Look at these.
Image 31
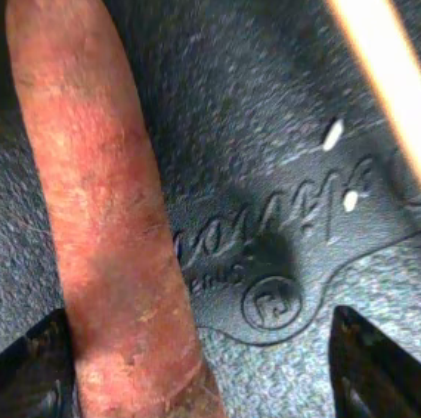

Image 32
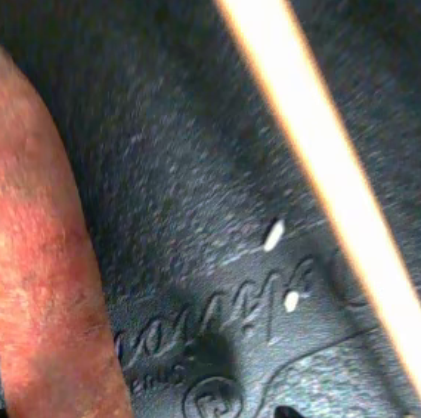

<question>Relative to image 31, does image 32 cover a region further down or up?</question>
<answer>Up.</answer>
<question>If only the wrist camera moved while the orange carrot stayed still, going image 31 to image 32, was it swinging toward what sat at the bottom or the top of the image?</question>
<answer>The top.</answer>
